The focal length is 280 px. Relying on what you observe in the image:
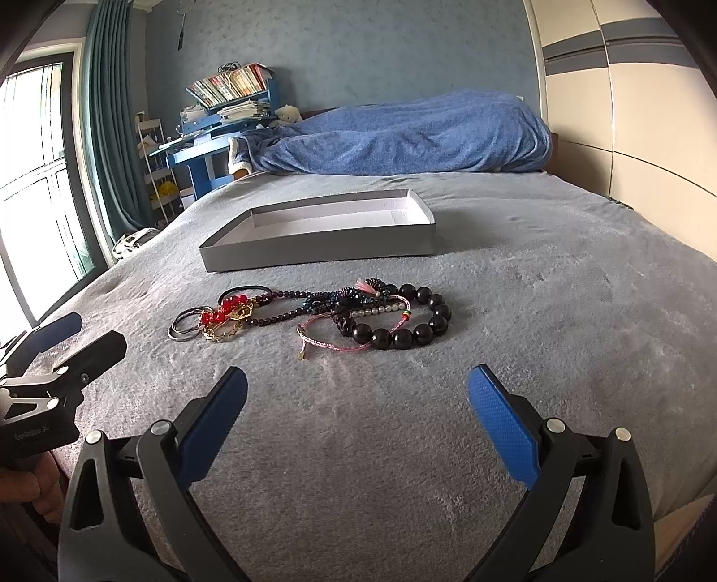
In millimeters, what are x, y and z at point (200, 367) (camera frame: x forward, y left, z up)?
(179, 117, -56)

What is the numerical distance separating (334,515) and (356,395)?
71 mm

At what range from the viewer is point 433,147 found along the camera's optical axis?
93.2 centimetres

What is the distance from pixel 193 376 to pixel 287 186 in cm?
80.1

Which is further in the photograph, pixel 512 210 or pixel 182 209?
pixel 182 209

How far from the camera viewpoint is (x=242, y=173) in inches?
42.43

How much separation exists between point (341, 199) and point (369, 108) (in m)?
1.01

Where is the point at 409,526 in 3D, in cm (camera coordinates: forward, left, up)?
(8.4, -2.3, -9.8)

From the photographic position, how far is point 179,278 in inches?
13.19

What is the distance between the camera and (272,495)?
9.9cm

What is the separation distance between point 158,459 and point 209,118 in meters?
2.14

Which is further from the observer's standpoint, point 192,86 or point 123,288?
point 192,86

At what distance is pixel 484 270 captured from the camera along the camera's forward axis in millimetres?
261

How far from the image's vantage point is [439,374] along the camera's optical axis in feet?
0.51

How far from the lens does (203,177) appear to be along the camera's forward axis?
176.7cm

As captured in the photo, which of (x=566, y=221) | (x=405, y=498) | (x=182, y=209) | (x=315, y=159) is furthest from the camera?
(x=182, y=209)

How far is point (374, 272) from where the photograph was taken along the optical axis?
28.2cm
